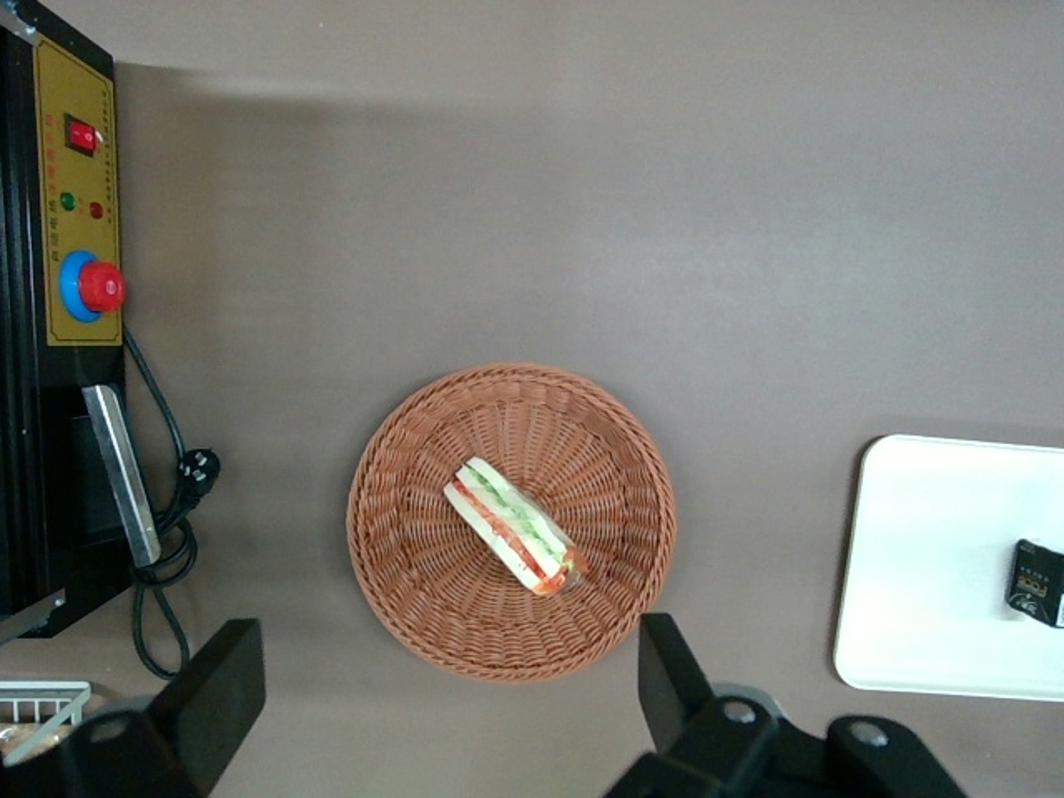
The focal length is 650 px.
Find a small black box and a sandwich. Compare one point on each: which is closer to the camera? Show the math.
Small black box: at (1038, 581), depth: about 63.7 cm
Sandwich: at (517, 529), depth: about 53.3 cm
Compare the depths: 53.3 < 63.7
Closer to the camera: sandwich
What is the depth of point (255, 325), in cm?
60.6
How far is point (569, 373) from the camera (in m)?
0.568
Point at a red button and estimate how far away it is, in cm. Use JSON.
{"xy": [92, 286], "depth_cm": 52.2}
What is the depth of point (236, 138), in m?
0.589
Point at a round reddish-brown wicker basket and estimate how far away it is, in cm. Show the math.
Location: (416, 581)
Opposite edges: (346, 522), (675, 522)
Span in pixels = 675 - 346 = 329 px
True span: about 29.5 cm
Distance from the camera = focal length * true span / span in pixels = 650 * 29.5 / 329 = 58.3 cm
